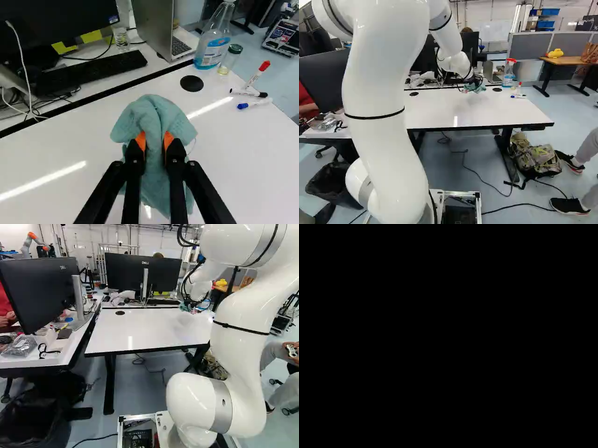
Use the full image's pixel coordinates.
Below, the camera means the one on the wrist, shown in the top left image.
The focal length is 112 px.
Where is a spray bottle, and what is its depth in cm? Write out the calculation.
Location: (212, 39)
Edge pixels: (203, 31), (230, 40)
Apparent size = √((230 − 203)² + (40 − 31)²) = 28 px
Actual size ≈ 10.2 cm
Distance = focal length × actual size ÷ apparent size = 112 × 10.2 ÷ 28 = 40.8 cm
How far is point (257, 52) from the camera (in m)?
1.840
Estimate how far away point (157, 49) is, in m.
0.515
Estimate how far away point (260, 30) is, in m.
2.231
